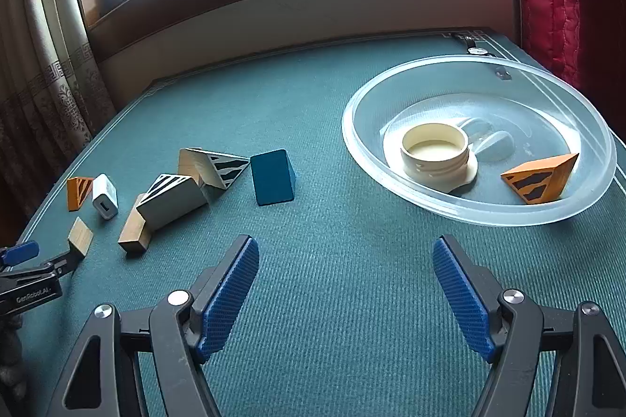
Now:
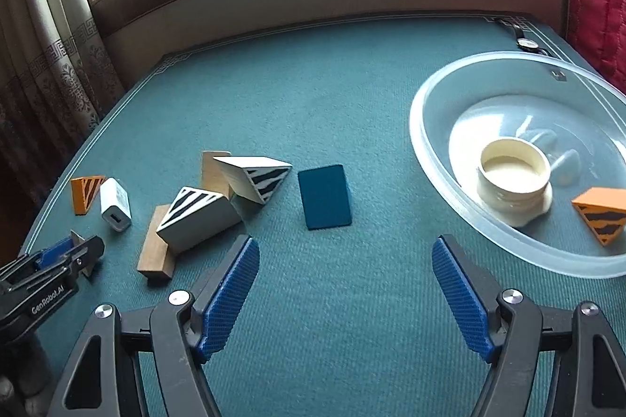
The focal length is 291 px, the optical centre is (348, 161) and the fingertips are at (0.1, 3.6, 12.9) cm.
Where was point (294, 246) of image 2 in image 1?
[246, 219]
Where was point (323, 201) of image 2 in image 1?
[270, 180]
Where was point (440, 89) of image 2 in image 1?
[379, 90]
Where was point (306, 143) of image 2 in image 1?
[265, 143]
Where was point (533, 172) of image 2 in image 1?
[455, 148]
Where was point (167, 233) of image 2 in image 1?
[145, 209]
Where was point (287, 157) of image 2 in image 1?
[249, 154]
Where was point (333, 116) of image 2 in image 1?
[291, 121]
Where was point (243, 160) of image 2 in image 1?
[209, 151]
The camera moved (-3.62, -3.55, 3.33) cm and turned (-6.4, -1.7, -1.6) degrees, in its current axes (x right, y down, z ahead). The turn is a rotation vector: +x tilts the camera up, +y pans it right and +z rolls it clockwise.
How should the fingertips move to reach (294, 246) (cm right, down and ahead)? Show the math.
In image 1: (246, 219)
Lens distortion: small
With the camera's turn undone = (246, 219) rotated by (6.4, 1.7, 1.6) degrees = (256, 183)
Shift in y = 183 - 246 = -63 px
Pixels from centre = 183 - 161 = 22 px
Depth = (focal length * move down - pixels from centre * move ahead) / shift = (291 * (-3.55) - 22 * 3.33) / (-63) = (-1033.05 - 73.26) / (-63) = -1106.31 / (-63) = 17.6 cm
Right of the camera ≈ -3.4 cm
Down from the camera ≈ 5.4 cm
From the fingertips = (right, down, depth) - fingertips = (-3.4, 5.4, 17.6) - (0.1, 3.6, 12.9) = (-3.5, 1.8, 4.7) cm
Between the fingers? no
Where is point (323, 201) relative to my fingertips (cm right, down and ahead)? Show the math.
In image 1: (270, 180)
Lens distortion: small
With the camera's turn undone = (270, 180) rotated by (6.4, 1.7, 1.6) degrees = (279, 145)
Shift in y = 145 - 201 = -56 px
Pixels from centre = 145 - 161 = -16 px
Depth = (focal length * move down - pixels from centre * move ahead) / shift = (291 * (-3.55) - (-16) * 3.33) / (-56) = (-1033.05 - (-53.28)) / (-56) = -979.77 / (-56) = 17.5 cm
Right of the camera = (x - centre x) * depth / focal length = (323 - 348) * 17.5 / 291 = -1.5 cm
Down from the camera = (y - centre y) * depth / focal length = (201 - 161) * 17.5 / 291 = 2.4 cm
From the fingertips = (right, down, depth) - fingertips = (-1.5, 2.4, 17.5) - (0.1, 3.6, 12.9) = (-1.6, -1.2, 4.6) cm
Between the fingers? no
